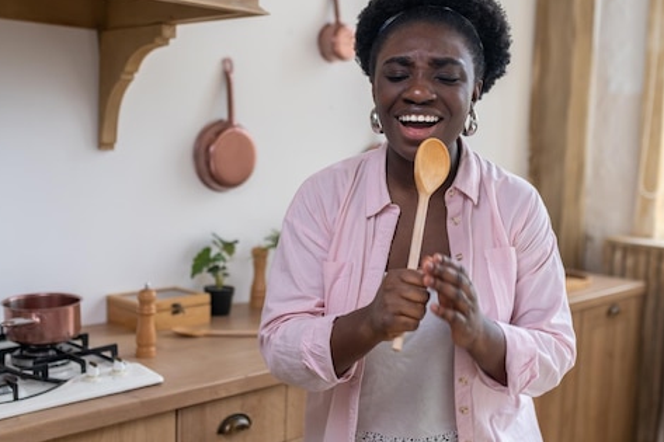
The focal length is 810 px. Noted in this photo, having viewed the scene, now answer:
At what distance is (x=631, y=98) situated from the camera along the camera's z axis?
311cm

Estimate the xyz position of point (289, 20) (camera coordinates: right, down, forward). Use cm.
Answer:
(-13, -60, 241)

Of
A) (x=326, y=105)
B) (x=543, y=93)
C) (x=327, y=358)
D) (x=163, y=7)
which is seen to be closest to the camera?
(x=327, y=358)

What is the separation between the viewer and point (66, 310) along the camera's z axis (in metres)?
1.67

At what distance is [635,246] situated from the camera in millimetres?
3056

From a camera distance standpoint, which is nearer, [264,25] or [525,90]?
[264,25]

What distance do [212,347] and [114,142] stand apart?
0.58 metres

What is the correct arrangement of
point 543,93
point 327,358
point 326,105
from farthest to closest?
point 543,93
point 326,105
point 327,358

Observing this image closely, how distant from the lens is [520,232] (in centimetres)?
126

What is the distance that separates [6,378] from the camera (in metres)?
1.50

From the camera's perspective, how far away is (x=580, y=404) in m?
2.76

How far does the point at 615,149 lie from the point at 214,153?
172 cm

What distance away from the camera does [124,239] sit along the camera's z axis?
83.0 inches

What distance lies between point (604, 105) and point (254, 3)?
1.90 metres

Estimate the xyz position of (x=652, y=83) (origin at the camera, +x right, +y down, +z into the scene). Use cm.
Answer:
(120, -52, 304)

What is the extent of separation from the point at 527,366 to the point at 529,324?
99mm

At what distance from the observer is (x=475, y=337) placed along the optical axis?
1082 mm

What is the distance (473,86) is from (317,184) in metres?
0.29

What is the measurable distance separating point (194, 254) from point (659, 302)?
1.78 m

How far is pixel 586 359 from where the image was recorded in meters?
2.74

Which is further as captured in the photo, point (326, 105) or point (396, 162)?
point (326, 105)

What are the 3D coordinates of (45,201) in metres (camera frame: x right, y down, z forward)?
(-0.69, -0.05, 1.94)
